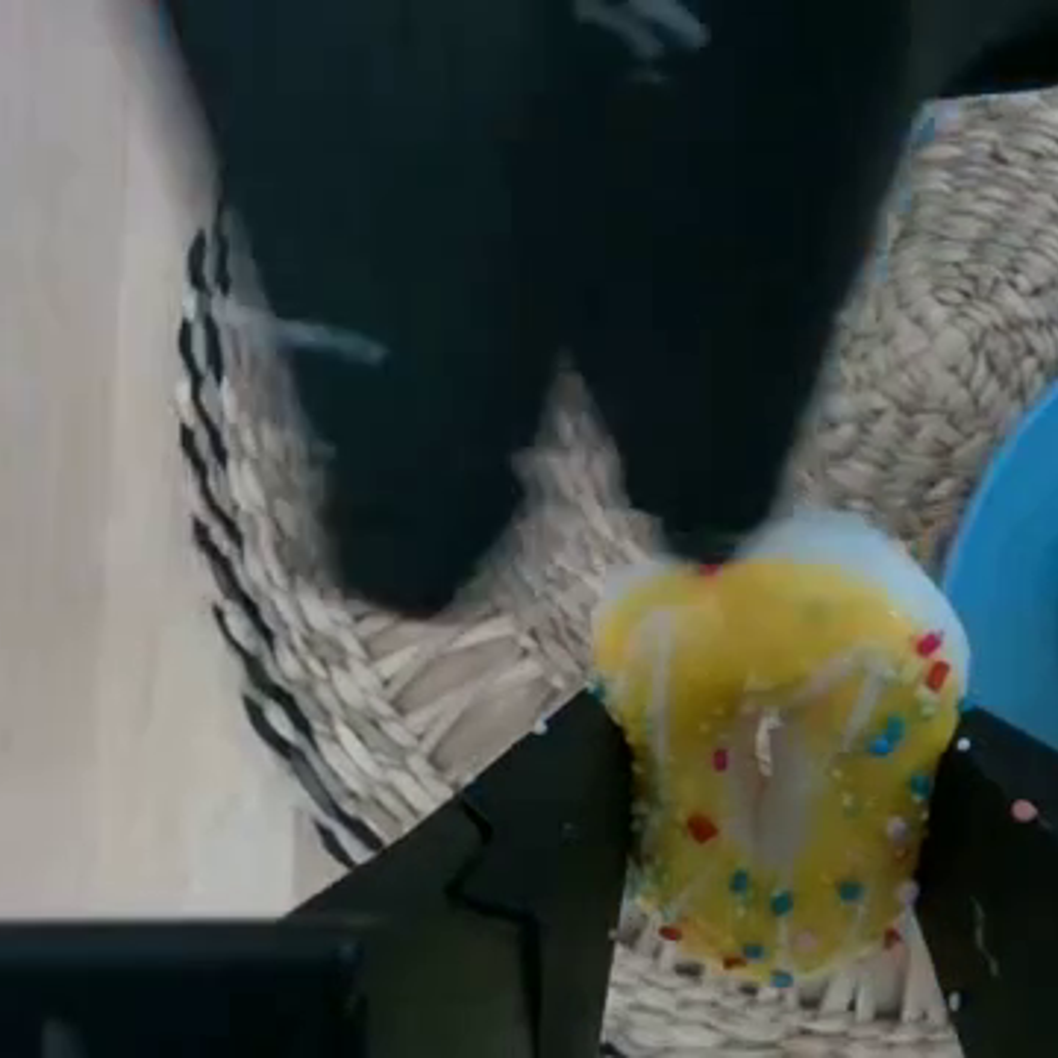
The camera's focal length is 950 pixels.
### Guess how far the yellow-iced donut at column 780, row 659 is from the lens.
Around 0.085 m.

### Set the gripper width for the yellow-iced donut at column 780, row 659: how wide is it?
Around 0.030 m.

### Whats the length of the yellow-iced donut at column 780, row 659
Around 0.043 m.

